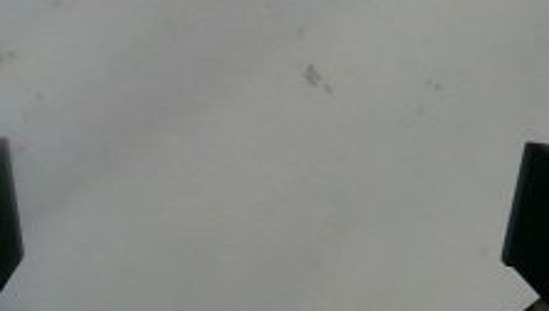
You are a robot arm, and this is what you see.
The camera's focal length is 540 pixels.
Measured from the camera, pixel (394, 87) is 262 millimetres away.
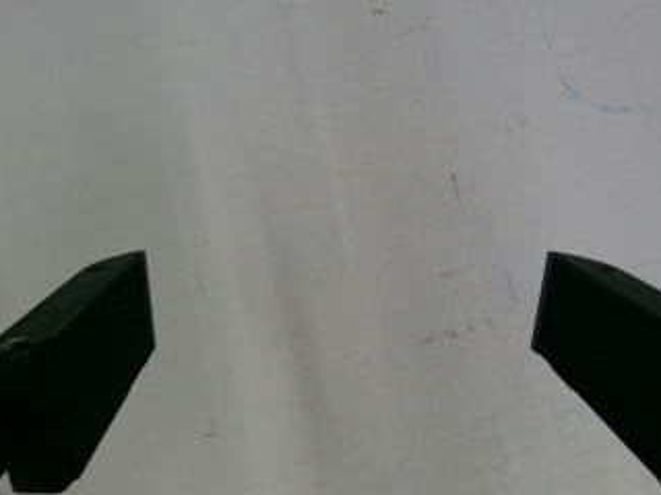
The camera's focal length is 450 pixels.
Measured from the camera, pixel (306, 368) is 202 millimetres away.
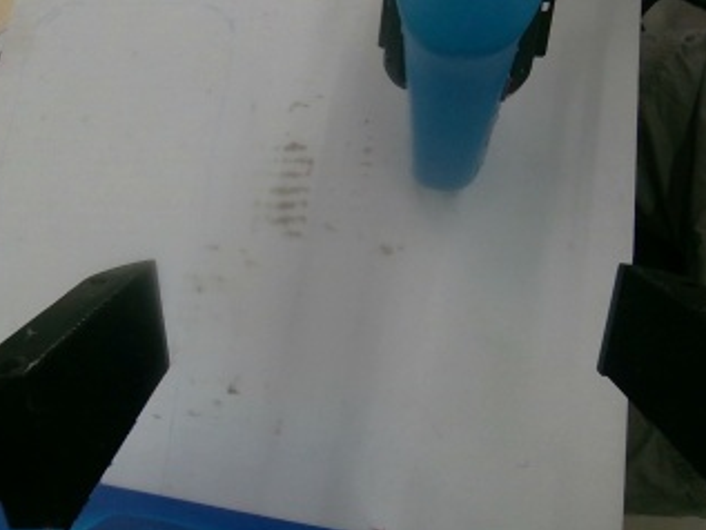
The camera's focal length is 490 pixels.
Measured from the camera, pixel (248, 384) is 333 millimetres away.
